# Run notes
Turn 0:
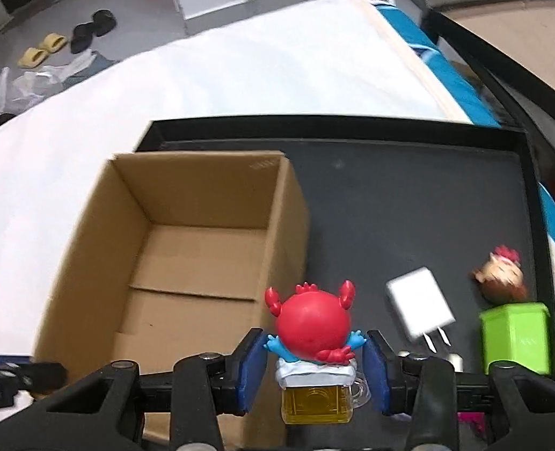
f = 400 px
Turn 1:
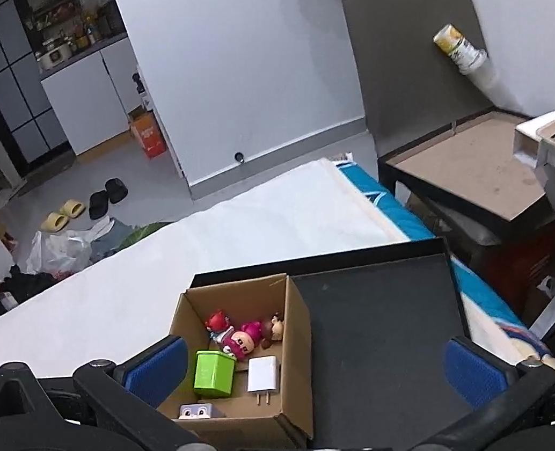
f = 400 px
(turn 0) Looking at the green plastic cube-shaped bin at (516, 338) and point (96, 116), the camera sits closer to the green plastic cube-shaped bin at (516, 338).
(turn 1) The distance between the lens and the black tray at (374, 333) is 20in.
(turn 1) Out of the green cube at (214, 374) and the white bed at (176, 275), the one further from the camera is the white bed.
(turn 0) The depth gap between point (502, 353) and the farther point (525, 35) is 11in.
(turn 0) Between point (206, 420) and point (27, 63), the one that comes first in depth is point (206, 420).
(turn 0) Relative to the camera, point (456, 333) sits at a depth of 11in.
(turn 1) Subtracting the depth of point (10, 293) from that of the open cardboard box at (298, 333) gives -45in.
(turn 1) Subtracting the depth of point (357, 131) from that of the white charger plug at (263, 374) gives -58in.
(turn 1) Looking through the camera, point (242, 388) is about 19in away.
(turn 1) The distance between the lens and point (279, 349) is 20in.
